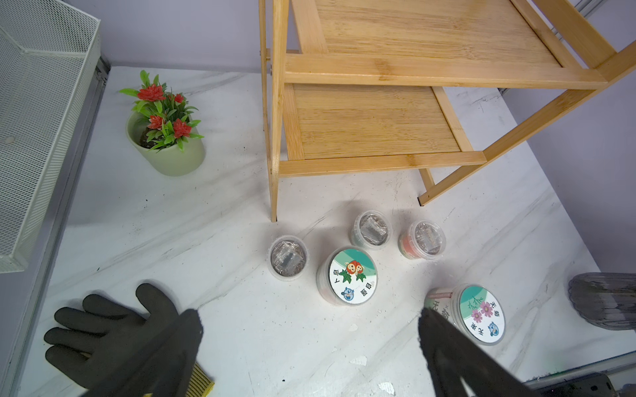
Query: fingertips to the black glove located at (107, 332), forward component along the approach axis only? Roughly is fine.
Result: Roughly 0.14 metres ahead of the tips.
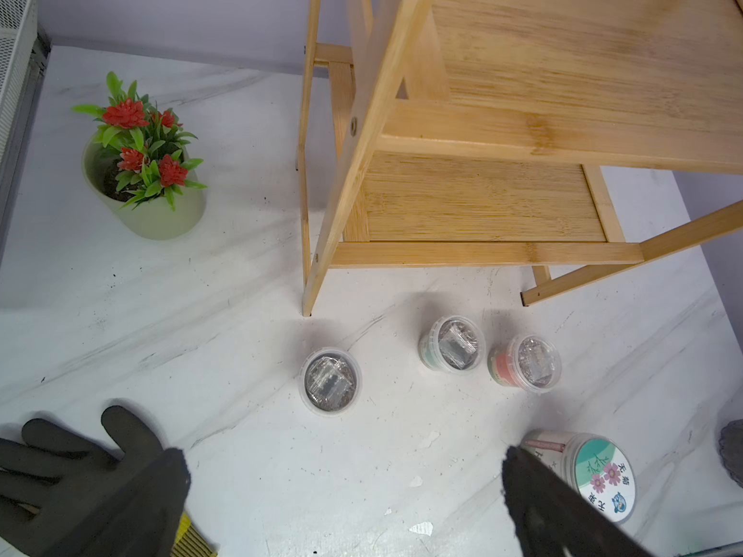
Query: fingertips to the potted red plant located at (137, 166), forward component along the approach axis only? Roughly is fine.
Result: Roughly 0.27 metres ahead of the tips.
